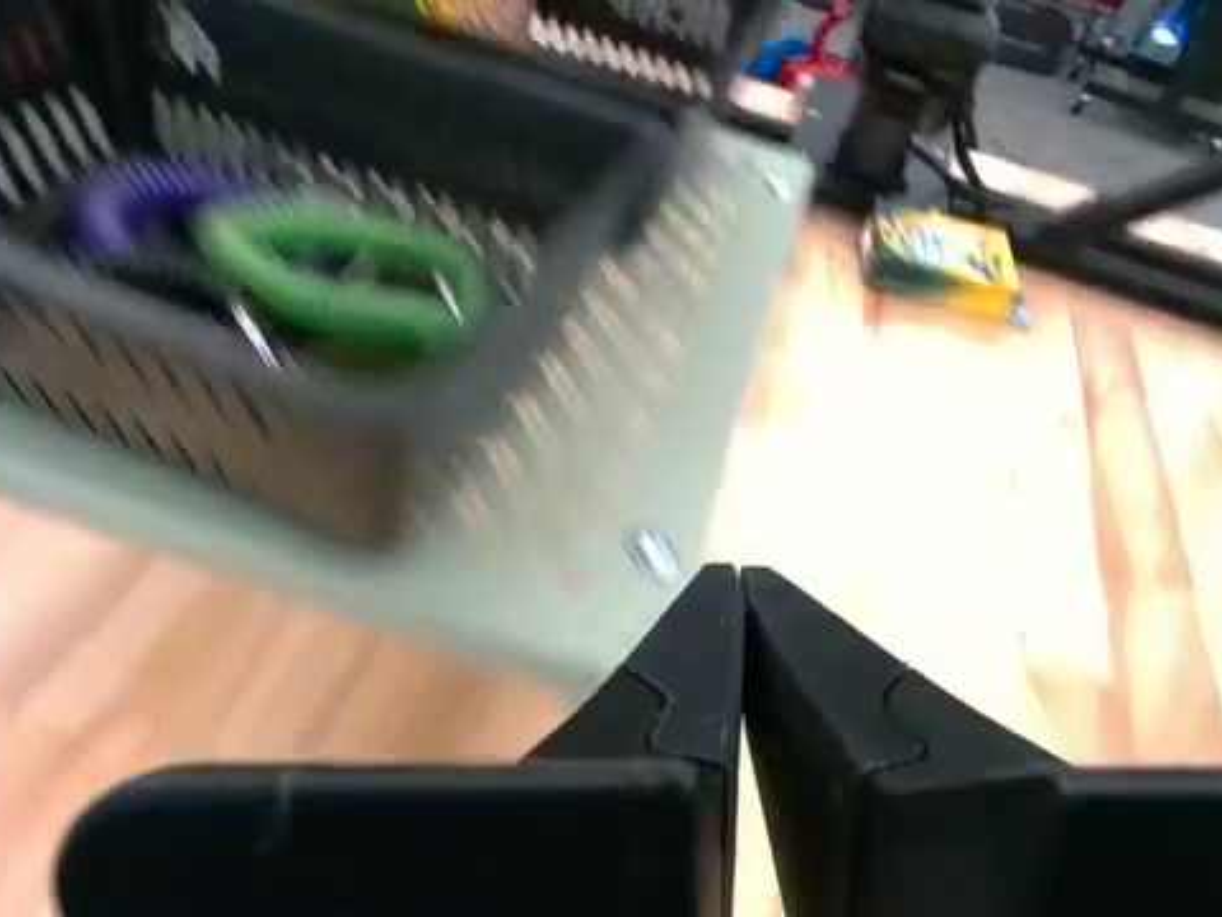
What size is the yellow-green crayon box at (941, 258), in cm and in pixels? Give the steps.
Actual size ≈ 10.6 cm
Endpoints: (861, 237), (1018, 280)
Size in the image = √((1018 - 861)² + (280 - 237)²) = 163 px
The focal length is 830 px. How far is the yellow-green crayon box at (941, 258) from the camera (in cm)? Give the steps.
Distance from the camera = focal length × actual size / size in the image = 830 × 10.6 / 163 = 54.0 cm
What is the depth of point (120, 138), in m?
0.230
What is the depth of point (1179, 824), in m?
0.035
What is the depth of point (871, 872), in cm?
5.7
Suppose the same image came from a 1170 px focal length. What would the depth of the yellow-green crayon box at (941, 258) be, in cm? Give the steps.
Distance from the camera = focal length × actual size / size in the image = 1170 × 10.6 / 163 = 76.1 cm
